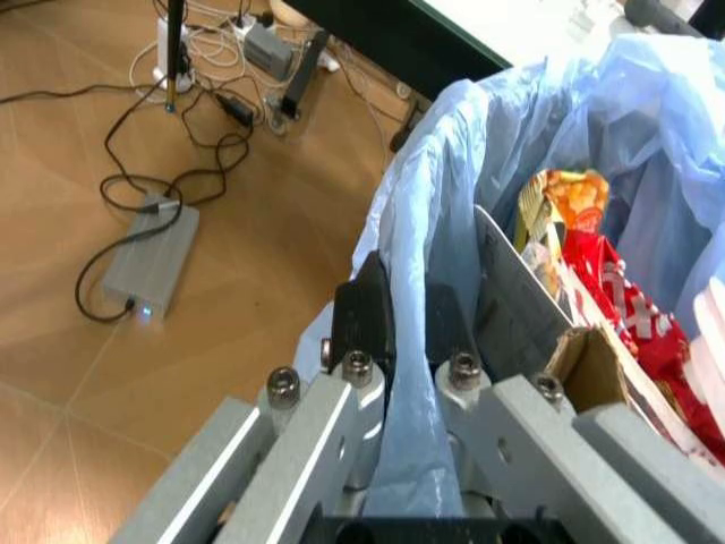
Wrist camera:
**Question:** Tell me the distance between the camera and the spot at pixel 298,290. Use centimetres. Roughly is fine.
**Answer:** approx. 104 centimetres

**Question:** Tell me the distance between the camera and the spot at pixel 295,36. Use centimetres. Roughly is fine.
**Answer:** approx. 172 centimetres

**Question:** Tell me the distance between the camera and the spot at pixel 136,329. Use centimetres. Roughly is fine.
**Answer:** approx. 81 centimetres

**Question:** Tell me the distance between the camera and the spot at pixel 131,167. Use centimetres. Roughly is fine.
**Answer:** approx. 101 centimetres

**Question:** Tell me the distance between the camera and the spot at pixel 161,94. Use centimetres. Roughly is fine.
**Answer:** approx. 120 centimetres

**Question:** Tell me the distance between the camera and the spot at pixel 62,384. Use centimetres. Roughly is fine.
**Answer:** approx. 70 centimetres

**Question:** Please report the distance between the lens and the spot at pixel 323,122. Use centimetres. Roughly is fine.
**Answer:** approx. 151 centimetres

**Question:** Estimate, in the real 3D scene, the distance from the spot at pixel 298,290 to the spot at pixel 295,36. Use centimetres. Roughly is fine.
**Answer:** approx. 111 centimetres

